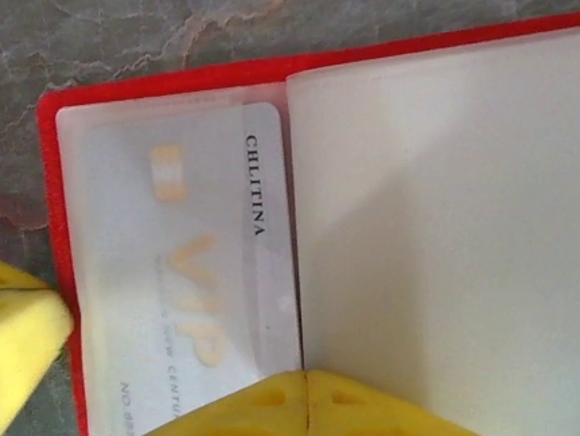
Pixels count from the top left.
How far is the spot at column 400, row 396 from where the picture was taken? From the viewpoint of this photo, the spot at column 400, row 396 is 0.085 m away.
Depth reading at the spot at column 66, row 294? The camera depth at the spot at column 66, row 294 is 0.135 m.
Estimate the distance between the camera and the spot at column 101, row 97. The camera sees the spot at column 101, row 97 at a depth of 0.117 m.
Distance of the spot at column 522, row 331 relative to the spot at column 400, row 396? The actual distance between the spot at column 400, row 396 and the spot at column 522, row 331 is close to 0.023 m.
